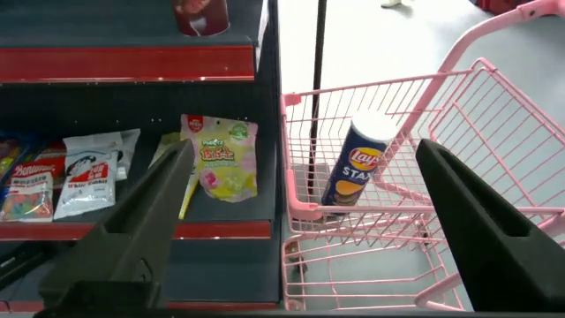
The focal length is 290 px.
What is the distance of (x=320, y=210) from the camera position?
0.42 metres

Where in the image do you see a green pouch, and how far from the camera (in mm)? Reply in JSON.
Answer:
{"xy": [221, 155], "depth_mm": 617}

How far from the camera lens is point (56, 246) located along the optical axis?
41.05 inches

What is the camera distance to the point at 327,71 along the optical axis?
2110mm

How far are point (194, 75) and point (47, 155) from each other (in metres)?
0.65

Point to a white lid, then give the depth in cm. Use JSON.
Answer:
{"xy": [374, 125], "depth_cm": 42.2}

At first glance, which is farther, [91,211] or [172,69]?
[91,211]

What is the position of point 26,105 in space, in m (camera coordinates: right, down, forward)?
(-0.681, -0.143, 0.778)

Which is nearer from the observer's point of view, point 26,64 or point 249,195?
point 26,64

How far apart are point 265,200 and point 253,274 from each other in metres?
0.40

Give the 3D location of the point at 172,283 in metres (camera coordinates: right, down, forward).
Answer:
(-0.353, 0.409, 0.952)

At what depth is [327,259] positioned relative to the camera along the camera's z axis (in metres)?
1.09

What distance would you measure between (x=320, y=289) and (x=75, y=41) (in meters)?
1.01

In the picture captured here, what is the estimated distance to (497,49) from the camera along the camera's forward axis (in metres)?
2.31

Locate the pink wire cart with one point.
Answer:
[494,177]

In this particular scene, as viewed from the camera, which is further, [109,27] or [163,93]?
[163,93]

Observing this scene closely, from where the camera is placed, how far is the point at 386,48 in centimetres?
230.7

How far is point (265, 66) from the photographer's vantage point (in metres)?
0.70

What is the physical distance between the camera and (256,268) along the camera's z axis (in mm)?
976

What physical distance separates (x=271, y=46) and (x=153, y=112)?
37.5 centimetres
